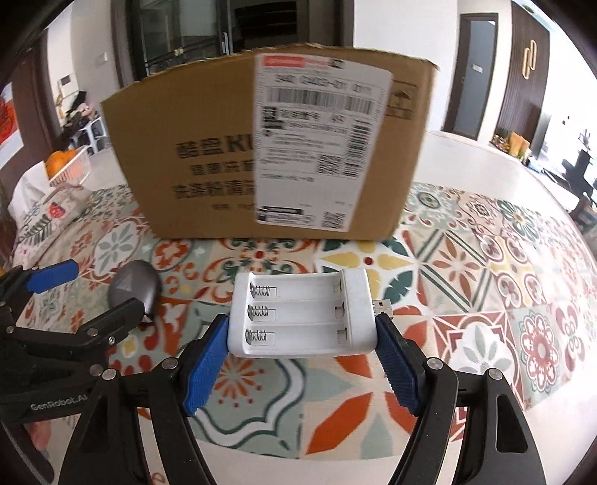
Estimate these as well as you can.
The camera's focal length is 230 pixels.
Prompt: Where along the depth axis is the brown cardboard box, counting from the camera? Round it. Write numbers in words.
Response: Twelve centimetres.

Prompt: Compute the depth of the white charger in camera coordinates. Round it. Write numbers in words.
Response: Twelve centimetres.

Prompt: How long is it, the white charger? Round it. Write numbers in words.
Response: Seven centimetres.

